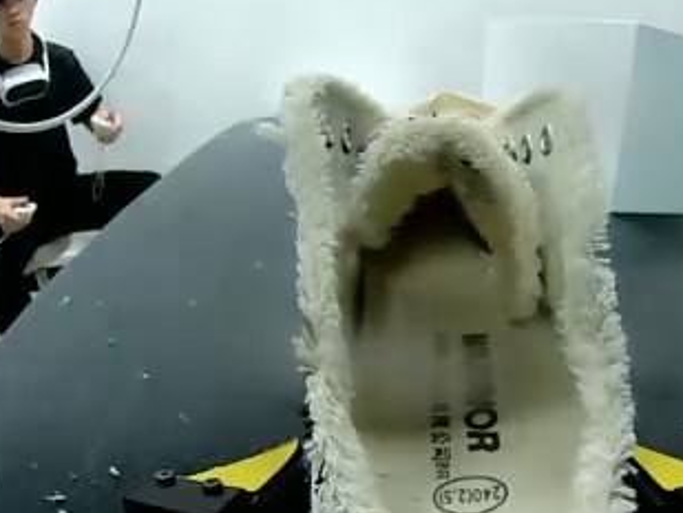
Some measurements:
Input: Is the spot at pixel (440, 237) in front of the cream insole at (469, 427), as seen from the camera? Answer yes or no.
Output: No
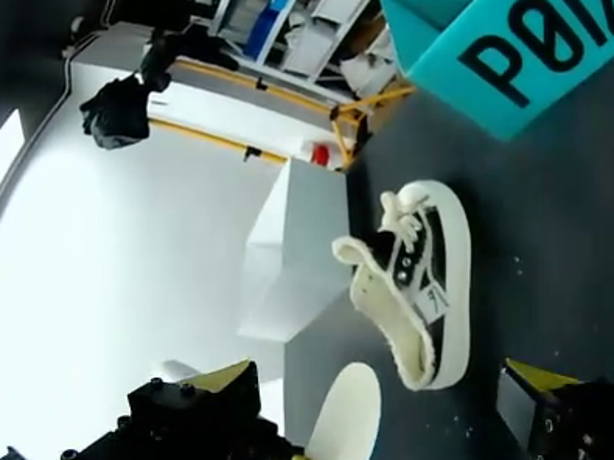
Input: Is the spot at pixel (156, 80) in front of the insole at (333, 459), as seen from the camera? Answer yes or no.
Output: No
